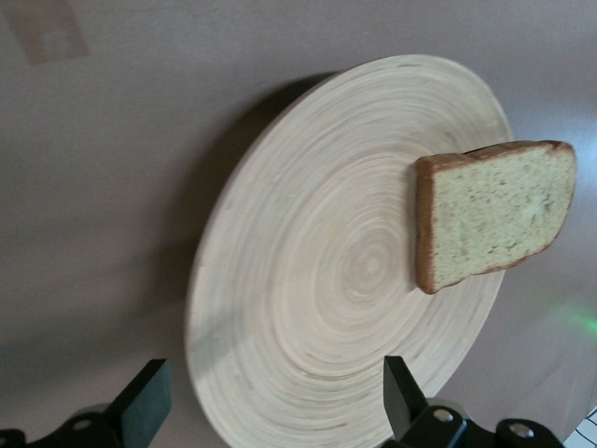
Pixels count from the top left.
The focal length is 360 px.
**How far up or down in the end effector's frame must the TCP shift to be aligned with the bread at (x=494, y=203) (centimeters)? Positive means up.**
7.1

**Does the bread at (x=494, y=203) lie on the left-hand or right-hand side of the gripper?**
right

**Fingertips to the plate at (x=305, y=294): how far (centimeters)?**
8.8

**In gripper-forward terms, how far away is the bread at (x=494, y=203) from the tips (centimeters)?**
12.5

